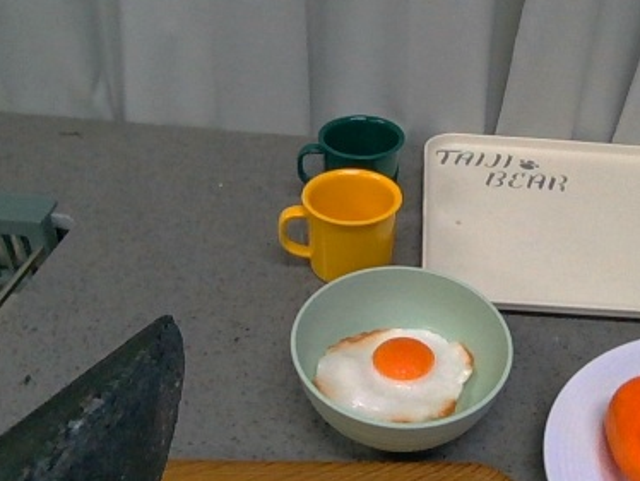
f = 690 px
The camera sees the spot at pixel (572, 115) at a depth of 69.0 cm.
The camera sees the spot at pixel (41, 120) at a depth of 79.8 cm.
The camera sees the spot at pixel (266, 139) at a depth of 75.1 cm.
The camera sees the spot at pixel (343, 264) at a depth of 52.4 cm.
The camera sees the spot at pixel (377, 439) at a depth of 37.3 cm.
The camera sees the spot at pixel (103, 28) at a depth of 73.6 cm.
